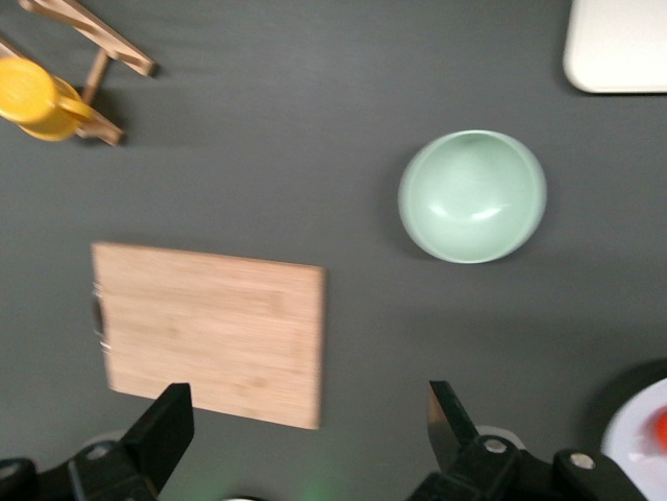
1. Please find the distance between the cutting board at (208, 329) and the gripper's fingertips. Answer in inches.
About 17.0 inches from the cutting board at (208, 329).
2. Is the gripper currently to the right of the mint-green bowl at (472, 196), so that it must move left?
no
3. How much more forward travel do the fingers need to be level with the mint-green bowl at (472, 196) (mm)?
Around 292 millimeters forward.
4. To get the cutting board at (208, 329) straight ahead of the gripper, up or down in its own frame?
Move the gripper down.
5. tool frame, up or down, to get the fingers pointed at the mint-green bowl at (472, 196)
Shift up.
